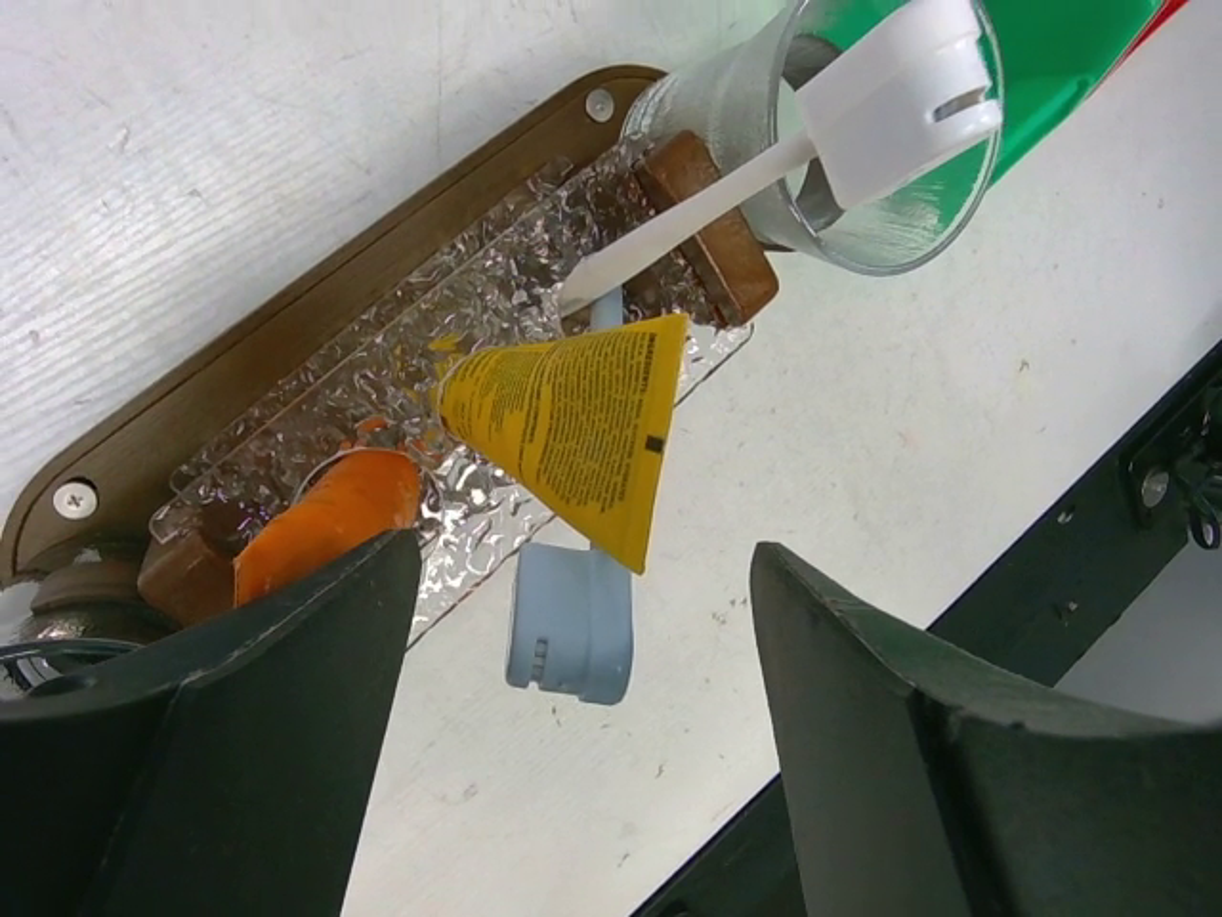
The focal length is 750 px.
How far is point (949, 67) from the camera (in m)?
0.105
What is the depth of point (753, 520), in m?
0.388
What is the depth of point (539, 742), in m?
0.362
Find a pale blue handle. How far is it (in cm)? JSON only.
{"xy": [573, 631], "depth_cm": 13.1}
